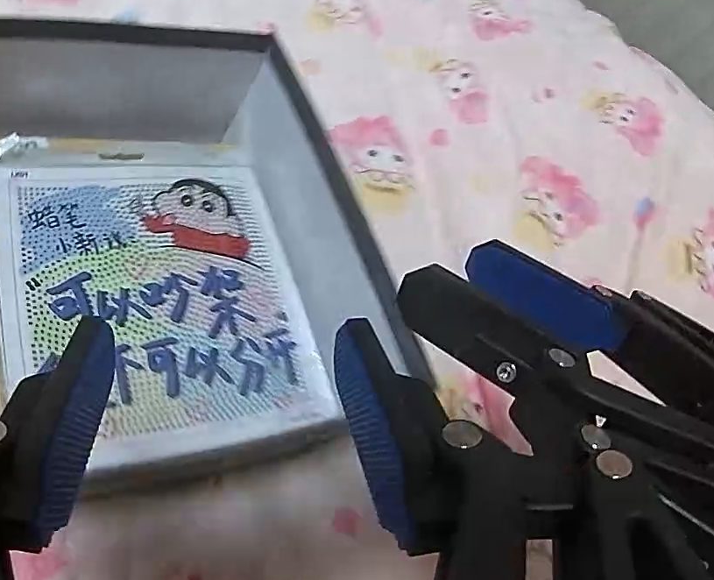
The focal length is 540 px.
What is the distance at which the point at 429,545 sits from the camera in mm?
78

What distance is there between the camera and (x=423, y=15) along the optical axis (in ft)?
1.689

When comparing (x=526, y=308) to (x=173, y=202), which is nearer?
(x=526, y=308)

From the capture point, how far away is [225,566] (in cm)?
23.7

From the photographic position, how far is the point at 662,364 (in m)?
0.146

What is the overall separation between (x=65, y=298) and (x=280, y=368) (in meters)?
0.114

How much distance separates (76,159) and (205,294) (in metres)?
0.109

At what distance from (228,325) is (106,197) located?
9.6 cm

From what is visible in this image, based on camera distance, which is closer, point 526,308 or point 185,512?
point 526,308

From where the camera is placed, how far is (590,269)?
39.9cm

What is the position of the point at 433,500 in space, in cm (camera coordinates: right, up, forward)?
(1.3, -3.3, 8.0)

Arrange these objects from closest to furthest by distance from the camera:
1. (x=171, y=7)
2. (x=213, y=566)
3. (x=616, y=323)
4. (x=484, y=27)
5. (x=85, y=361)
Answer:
1. (x=85, y=361)
2. (x=616, y=323)
3. (x=213, y=566)
4. (x=171, y=7)
5. (x=484, y=27)

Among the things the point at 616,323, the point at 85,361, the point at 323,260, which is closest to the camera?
the point at 85,361

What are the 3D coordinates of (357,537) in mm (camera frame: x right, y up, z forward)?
(7, -132, 268)

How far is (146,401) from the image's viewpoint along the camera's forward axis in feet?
0.756

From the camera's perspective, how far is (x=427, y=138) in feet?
1.427

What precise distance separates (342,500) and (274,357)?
8.8 cm

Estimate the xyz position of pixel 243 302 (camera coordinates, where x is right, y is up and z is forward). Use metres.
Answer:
(-0.060, -0.007, 0.281)

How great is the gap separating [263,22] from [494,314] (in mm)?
414

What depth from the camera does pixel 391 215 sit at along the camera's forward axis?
379mm

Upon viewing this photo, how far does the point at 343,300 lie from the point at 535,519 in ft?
0.642

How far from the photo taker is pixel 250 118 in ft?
1.059

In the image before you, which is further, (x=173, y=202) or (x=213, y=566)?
(x=173, y=202)
